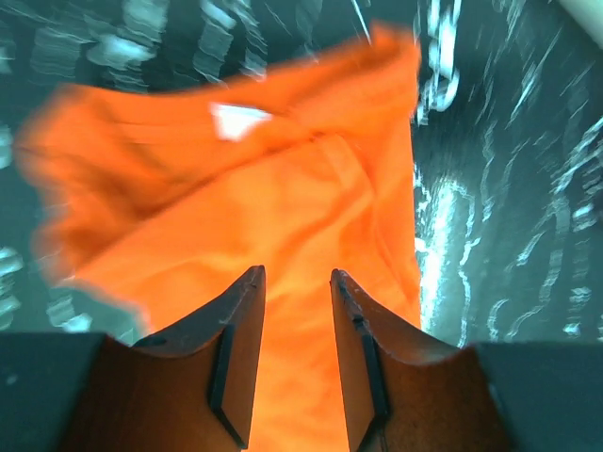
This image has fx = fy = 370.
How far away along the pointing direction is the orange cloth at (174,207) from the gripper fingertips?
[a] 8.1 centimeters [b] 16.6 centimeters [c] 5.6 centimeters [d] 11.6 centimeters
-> [a]
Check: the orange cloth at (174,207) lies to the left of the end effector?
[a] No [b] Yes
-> [b]
